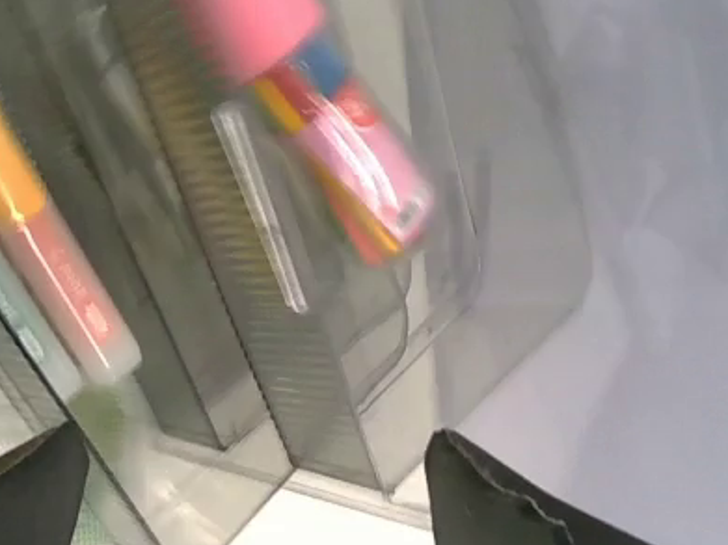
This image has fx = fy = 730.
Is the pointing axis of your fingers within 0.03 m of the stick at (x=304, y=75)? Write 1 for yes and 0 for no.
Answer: 1
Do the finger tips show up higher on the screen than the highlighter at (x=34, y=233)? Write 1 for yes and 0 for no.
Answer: 0.
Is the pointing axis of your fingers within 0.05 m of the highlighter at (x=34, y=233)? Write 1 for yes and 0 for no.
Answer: 0
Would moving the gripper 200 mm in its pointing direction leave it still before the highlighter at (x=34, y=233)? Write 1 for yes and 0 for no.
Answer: 0
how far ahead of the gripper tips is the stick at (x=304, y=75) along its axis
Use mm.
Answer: The stick at (x=304, y=75): 154 mm.
